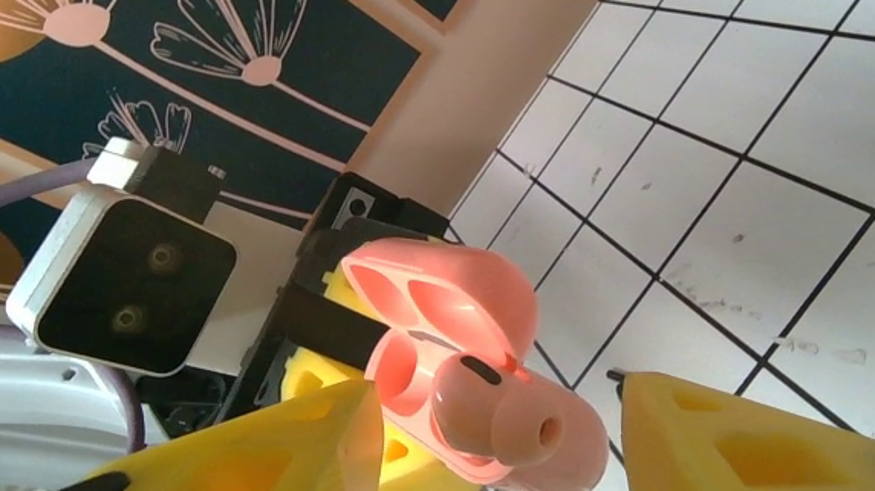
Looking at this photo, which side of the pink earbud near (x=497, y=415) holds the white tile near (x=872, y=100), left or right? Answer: right
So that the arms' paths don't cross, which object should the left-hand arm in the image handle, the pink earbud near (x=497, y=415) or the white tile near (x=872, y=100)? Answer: the pink earbud
